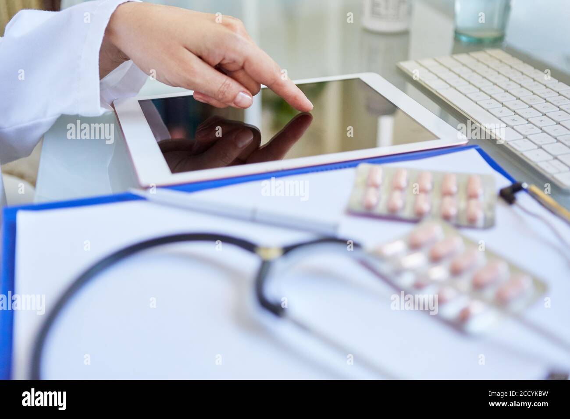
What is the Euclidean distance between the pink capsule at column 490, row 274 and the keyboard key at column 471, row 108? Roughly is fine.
About 24 cm
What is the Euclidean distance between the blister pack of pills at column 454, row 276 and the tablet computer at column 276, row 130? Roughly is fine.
About 22 cm
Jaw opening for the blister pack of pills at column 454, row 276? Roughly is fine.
About 4 cm
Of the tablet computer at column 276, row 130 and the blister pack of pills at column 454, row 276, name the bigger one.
The tablet computer
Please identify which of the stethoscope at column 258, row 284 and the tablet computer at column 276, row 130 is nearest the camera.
The stethoscope
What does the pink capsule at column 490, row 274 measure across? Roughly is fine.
About 1 cm
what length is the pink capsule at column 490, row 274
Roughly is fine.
About 2 cm
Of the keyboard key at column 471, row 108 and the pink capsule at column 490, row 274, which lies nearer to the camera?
The pink capsule
